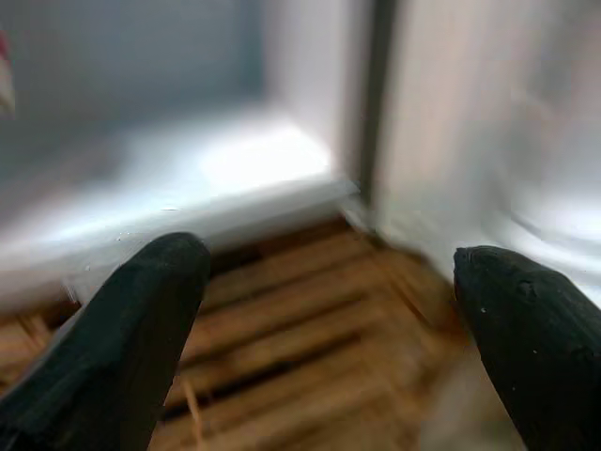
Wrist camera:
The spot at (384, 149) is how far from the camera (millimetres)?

267 millimetres

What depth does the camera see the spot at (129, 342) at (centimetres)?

5.9 centimetres

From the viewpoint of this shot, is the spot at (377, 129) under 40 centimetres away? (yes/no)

Yes

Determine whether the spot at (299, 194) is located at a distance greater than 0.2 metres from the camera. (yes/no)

Yes

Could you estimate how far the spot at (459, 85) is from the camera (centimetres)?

19.2 centimetres

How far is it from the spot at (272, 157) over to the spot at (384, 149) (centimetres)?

9.7 centimetres

